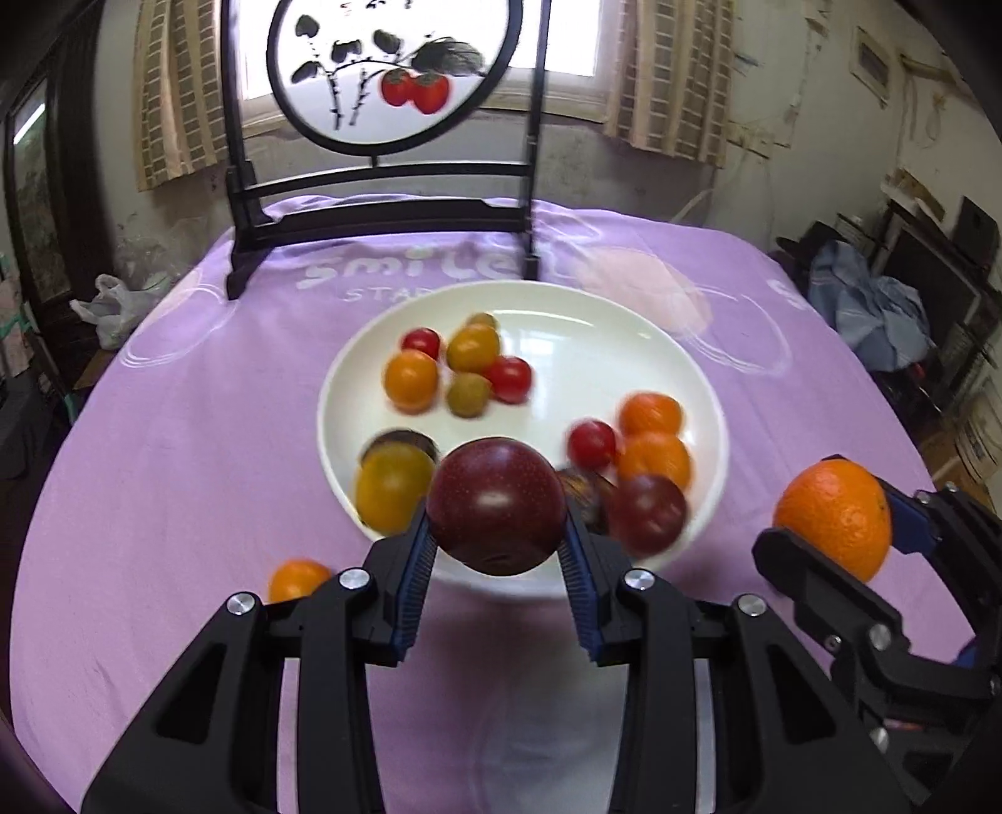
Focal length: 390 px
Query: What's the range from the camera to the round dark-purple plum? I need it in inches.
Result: 4 inches from the camera.
